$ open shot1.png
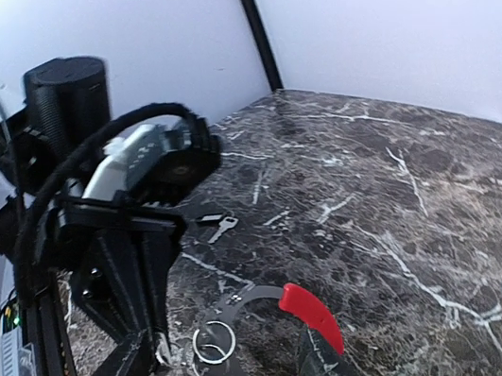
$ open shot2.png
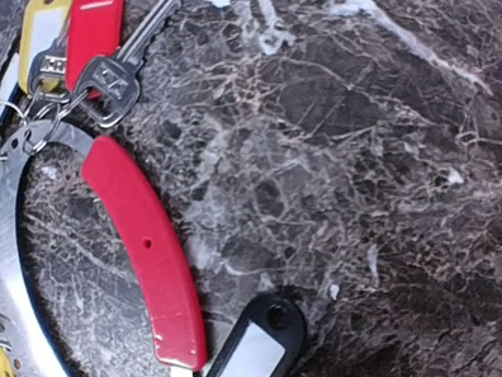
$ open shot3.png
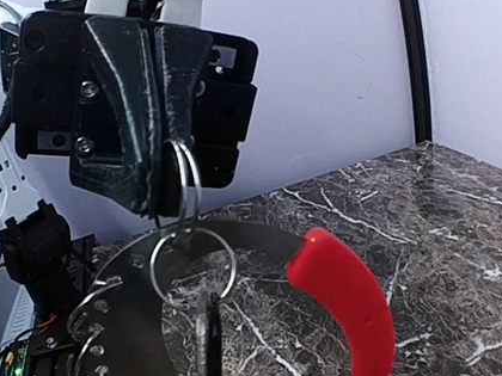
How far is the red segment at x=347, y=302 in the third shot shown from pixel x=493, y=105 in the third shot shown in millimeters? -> around 701 millimeters
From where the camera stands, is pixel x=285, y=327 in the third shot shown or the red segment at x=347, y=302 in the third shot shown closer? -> the red segment at x=347, y=302 in the third shot shown
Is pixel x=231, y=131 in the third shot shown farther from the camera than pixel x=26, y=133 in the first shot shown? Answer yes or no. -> no
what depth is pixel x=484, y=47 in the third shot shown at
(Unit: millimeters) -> around 623 millimeters
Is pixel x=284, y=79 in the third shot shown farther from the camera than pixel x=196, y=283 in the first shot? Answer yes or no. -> yes
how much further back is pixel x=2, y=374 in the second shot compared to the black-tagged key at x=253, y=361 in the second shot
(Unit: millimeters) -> around 33 millimeters
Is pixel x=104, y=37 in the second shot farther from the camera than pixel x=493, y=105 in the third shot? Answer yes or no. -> no
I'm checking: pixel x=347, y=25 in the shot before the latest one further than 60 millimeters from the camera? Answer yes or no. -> yes
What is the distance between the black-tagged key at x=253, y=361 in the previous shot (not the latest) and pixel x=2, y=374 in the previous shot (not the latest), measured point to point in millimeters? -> around 113 millimeters
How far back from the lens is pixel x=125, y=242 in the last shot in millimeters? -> around 669 millimeters
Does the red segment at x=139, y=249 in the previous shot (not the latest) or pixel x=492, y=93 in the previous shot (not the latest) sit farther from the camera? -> the red segment at x=139, y=249 in the previous shot (not the latest)
